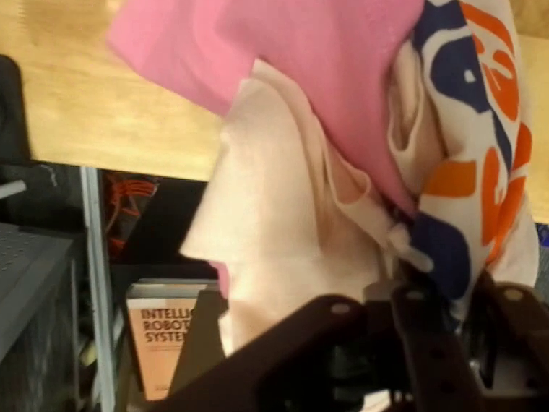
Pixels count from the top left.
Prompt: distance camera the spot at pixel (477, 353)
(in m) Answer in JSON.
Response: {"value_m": 0.135}

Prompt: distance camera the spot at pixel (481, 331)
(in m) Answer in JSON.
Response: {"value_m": 0.133}

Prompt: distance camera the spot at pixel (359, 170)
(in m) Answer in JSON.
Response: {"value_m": 0.162}

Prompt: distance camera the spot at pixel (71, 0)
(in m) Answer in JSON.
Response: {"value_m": 0.379}

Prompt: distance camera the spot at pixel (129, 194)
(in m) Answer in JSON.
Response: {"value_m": 1.412}

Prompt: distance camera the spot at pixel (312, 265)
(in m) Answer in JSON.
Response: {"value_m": 0.163}

